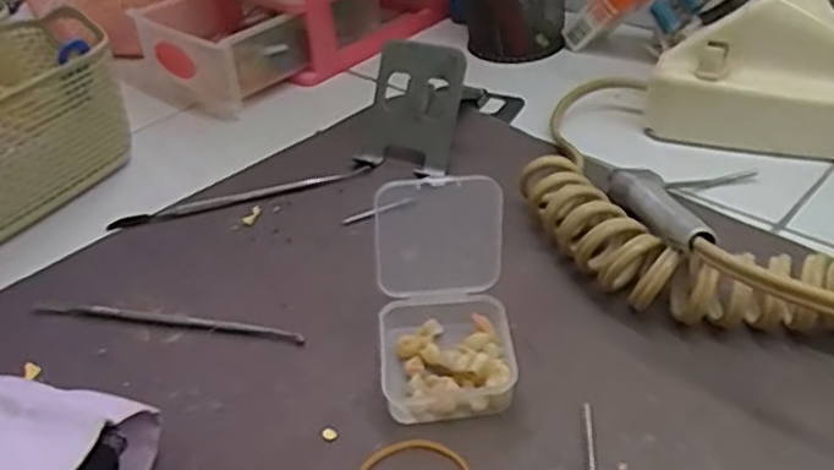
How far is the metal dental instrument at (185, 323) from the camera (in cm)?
36.7
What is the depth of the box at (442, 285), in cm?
31.3
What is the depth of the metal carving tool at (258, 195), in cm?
45.2
